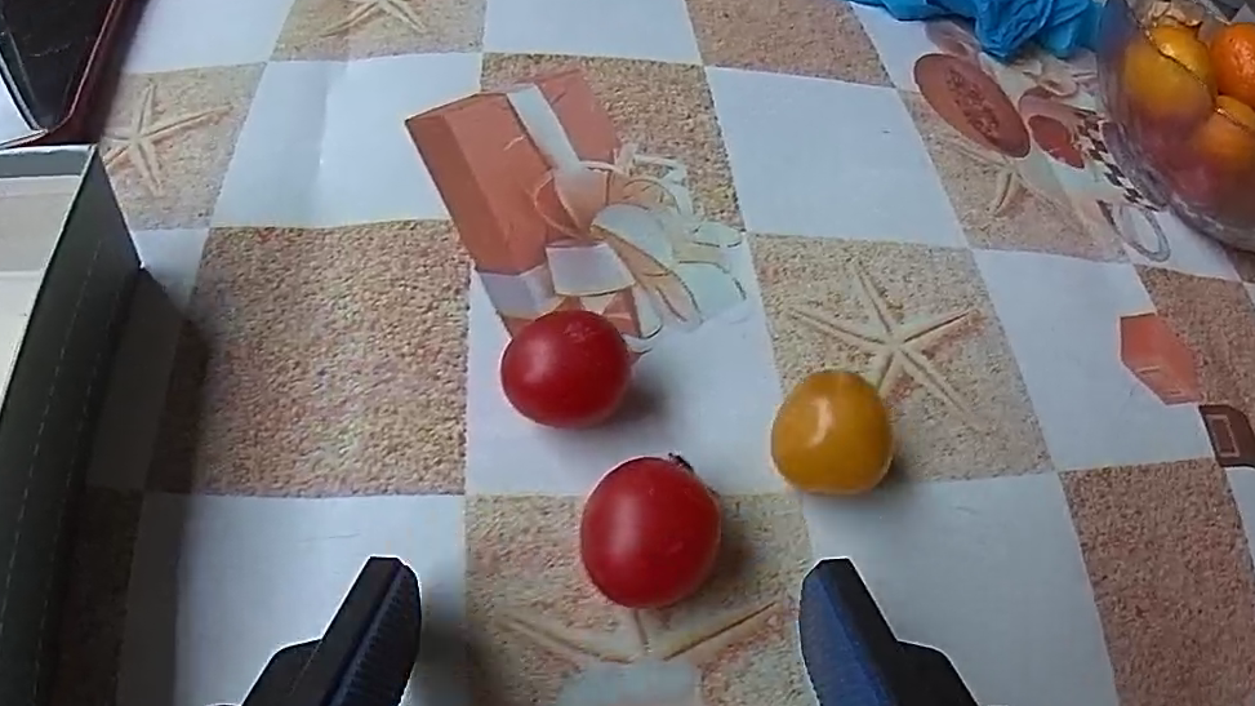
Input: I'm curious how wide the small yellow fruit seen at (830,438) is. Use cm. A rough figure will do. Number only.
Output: 2
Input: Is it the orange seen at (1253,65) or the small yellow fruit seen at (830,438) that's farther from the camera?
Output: orange
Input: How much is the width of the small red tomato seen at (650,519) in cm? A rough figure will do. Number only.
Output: 2
